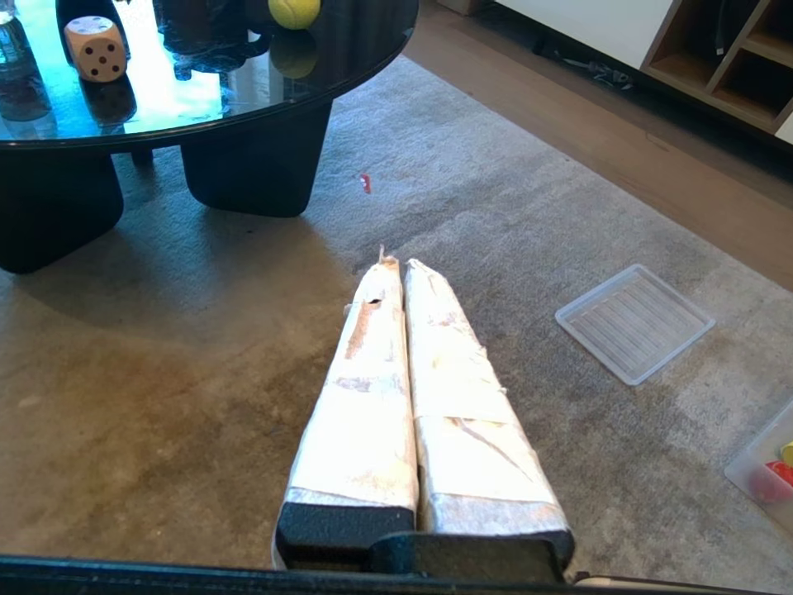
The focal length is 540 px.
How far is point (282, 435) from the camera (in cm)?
79.6
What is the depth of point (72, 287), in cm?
94.6
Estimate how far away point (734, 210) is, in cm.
127.5
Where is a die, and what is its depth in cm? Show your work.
Location: (90, 31)
Edges: (72, 55), (121, 41)
Span in the image = √((121 - 72)² + (55 - 41)²) = 51 px
Physical span ≈ 5.1 cm
Depth = focal length · physical span / span in the image = 540 · 5.1 / 51 = 54.0 cm
